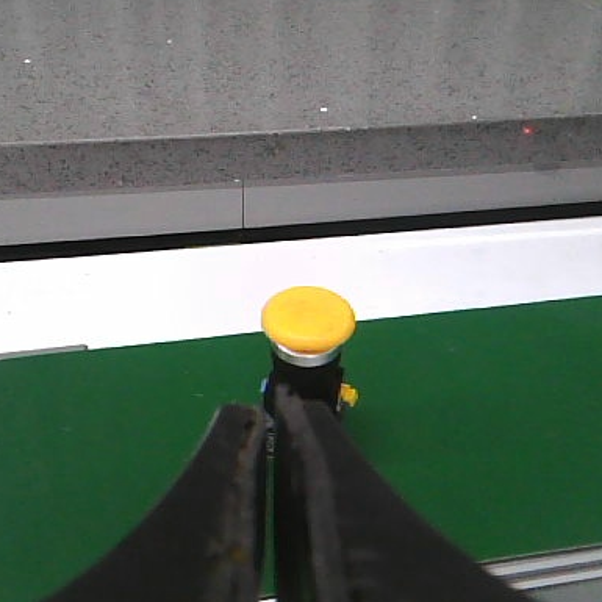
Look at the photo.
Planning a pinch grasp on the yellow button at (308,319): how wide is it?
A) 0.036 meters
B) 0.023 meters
A
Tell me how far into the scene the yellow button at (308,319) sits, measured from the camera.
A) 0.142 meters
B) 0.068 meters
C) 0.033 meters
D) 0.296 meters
D
